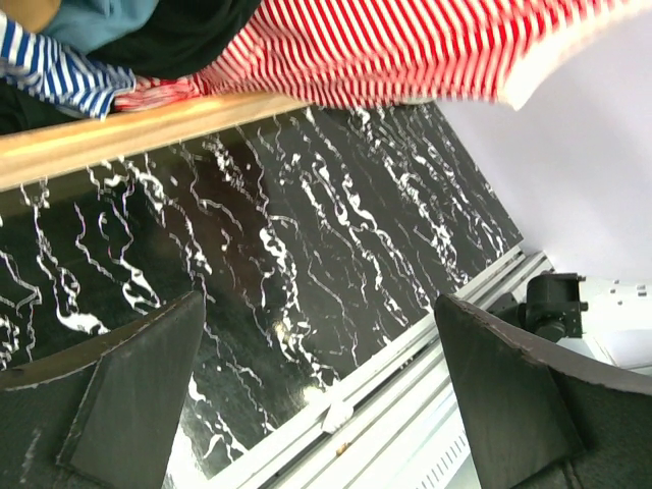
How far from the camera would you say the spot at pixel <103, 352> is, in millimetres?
86 mm
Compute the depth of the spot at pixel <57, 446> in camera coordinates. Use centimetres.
6.7 cm
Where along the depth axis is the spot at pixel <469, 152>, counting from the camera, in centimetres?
87.6 cm
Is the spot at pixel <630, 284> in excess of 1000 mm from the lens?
no
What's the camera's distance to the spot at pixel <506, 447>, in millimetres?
92 mm
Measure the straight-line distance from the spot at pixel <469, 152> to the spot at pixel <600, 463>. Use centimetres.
89.2 cm
